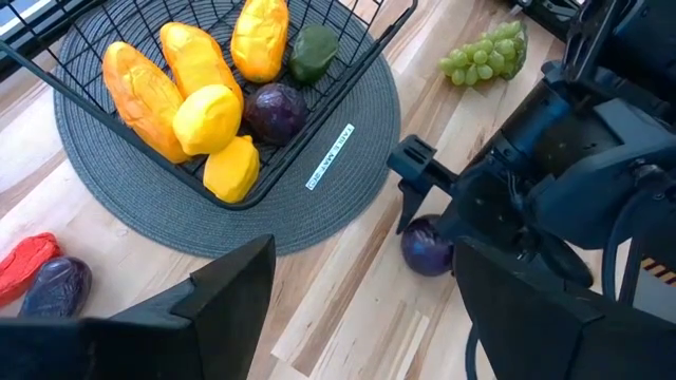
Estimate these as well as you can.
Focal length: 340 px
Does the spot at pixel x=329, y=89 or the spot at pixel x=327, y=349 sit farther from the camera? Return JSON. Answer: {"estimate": "spot at pixel x=329, y=89"}
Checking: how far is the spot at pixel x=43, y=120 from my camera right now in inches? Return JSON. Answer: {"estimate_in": 13.0}
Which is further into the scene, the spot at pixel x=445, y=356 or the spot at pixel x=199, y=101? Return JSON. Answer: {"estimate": "spot at pixel x=445, y=356"}
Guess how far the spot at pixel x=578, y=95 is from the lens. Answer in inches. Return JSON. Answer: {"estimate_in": 8.1}
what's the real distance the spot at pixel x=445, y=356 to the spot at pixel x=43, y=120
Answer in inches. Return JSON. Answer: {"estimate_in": 18.6}
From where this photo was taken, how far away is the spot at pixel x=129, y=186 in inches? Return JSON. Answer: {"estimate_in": 13.1}
